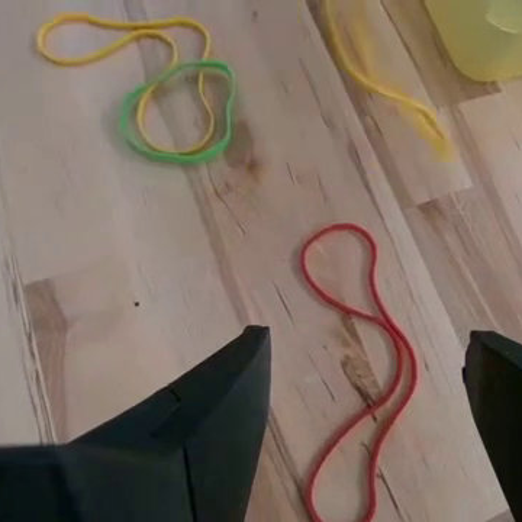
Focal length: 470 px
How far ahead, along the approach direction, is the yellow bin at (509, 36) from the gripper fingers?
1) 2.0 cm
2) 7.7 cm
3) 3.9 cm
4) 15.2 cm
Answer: 4
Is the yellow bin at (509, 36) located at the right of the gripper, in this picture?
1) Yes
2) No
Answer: 1
